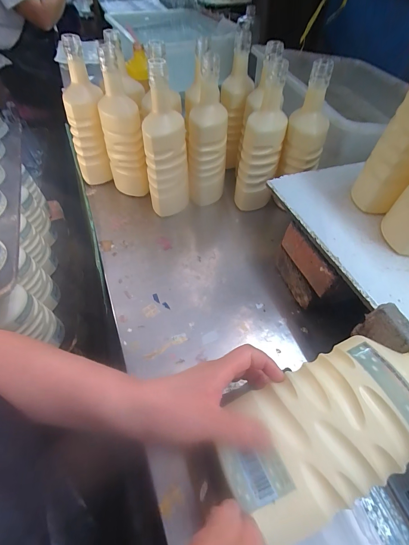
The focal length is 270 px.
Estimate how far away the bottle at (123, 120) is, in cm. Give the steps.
Endpoints: (104, 43), (136, 196)
Physical size ≈ 29.5 cm
Size in the image = √((136 − 104)² + (196 − 43)²) = 156 px
Distance = focal length × physical size / size in the image = 270 × 29.5 / 156 = 51.1 cm
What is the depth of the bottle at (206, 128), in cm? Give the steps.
Endpoints: (209, 50), (209, 205)
Physical size ≈ 29.6 cm
Size in the image = 205 − 50 = 155 px
Distance = focal length × physical size / size in the image = 270 × 29.6 / 155 = 51.6 cm
